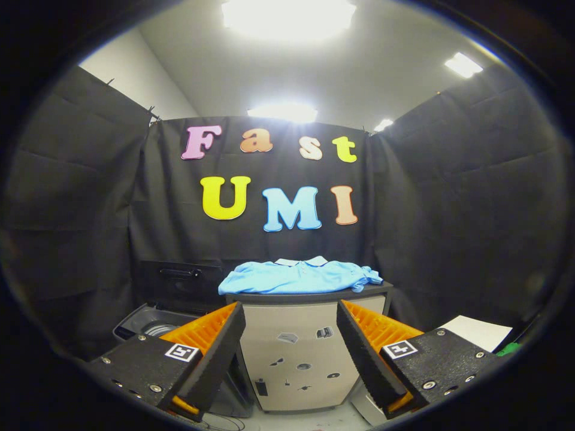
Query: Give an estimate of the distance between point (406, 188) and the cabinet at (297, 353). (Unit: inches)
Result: Best guess: 43.2 in.
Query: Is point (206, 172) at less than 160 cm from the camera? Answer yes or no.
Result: yes
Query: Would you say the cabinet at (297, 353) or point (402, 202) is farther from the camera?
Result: Looks like point (402, 202).
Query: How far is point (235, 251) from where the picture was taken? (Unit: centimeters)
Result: I'd say 116.5 cm.
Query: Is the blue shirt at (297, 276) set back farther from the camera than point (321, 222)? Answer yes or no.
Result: no
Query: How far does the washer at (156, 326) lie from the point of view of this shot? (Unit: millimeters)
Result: 505 mm.
